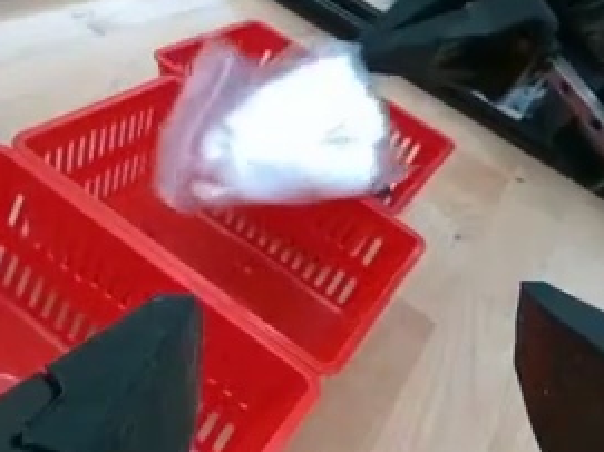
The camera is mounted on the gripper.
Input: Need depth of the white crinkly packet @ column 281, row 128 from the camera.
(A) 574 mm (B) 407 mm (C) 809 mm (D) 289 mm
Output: (D) 289 mm
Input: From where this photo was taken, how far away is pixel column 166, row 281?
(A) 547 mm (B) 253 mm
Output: (B) 253 mm
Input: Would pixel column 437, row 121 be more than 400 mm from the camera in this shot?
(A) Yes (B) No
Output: (A) Yes
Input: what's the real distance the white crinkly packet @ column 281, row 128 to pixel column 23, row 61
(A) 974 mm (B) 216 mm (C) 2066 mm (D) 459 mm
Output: (B) 216 mm
